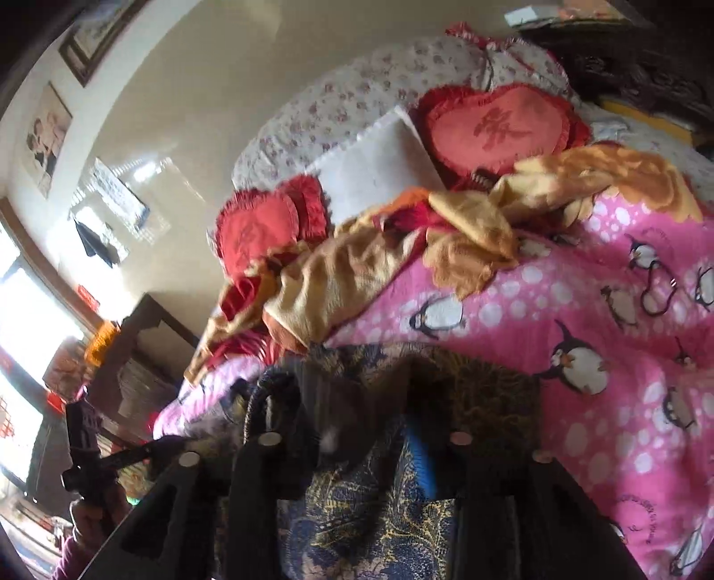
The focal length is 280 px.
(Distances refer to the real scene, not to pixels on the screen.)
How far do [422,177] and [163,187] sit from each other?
3.944 feet

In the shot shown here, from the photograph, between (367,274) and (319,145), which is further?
(319,145)

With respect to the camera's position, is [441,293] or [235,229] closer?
[441,293]

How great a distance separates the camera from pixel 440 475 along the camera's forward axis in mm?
68

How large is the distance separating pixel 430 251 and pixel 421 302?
66 millimetres

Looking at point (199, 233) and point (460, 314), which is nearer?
point (460, 314)

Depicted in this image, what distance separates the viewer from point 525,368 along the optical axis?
161mm

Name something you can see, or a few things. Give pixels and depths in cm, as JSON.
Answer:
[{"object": "dark wooden cabinet", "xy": [147, 348], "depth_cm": 176.1}, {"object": "garment", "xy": [379, 513], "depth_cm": 14.0}]

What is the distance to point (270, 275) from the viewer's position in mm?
389

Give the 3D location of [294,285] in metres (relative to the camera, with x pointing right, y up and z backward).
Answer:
(-0.077, 0.037, -0.324)

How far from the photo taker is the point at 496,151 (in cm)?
45.5

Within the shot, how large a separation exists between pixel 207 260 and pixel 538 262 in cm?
147.6

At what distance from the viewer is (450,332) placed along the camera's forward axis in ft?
0.675

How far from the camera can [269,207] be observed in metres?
0.642

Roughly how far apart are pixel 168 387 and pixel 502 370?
104.61 inches

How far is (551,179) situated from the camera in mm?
230

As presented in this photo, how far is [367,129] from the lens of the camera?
1.959 ft

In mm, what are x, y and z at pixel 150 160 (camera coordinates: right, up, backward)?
(-987, 738, -861)
